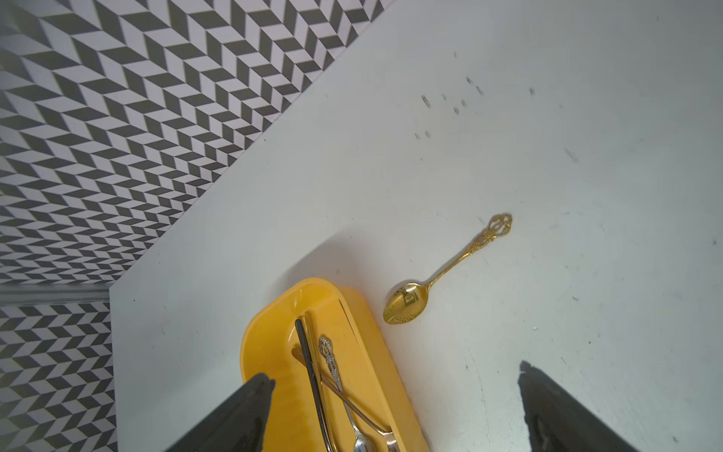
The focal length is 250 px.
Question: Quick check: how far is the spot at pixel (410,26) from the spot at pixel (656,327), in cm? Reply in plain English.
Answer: Going straight from the spot at pixel (410,26) to the spot at pixel (656,327) covers 41.0 centimeters.

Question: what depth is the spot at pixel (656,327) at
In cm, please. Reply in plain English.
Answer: The spot at pixel (656,327) is at a depth of 20.2 centimeters.

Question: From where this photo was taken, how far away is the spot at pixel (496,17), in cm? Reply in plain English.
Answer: Seen from the camera, the spot at pixel (496,17) lies at a depth of 29.8 centimeters.

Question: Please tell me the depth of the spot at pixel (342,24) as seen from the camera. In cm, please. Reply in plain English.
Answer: The distance from the camera to the spot at pixel (342,24) is 37.4 centimeters.

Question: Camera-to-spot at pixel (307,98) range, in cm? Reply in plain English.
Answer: The spot at pixel (307,98) has a depth from the camera of 40.9 centimeters.

